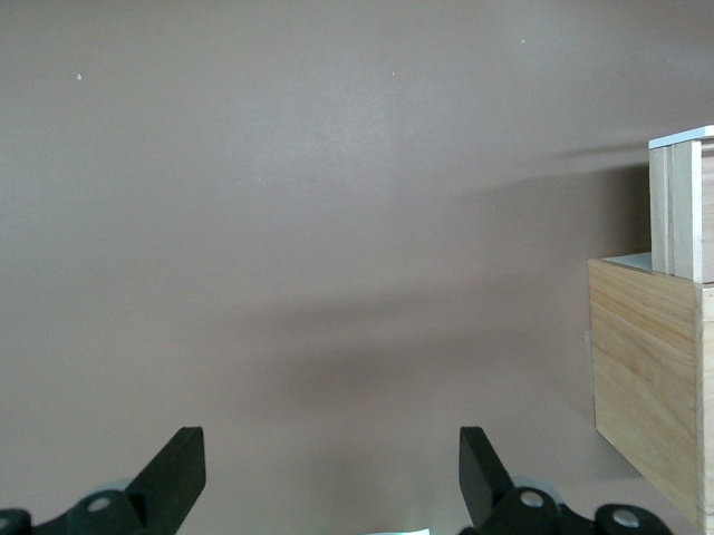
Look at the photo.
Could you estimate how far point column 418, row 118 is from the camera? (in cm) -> 55.4 cm
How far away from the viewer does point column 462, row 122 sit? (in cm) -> 55.5 cm
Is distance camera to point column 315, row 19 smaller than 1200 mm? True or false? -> True
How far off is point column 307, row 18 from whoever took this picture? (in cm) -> 53.3 cm
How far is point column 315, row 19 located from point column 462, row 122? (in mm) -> 224 mm
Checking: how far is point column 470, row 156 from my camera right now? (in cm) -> 56.3 cm
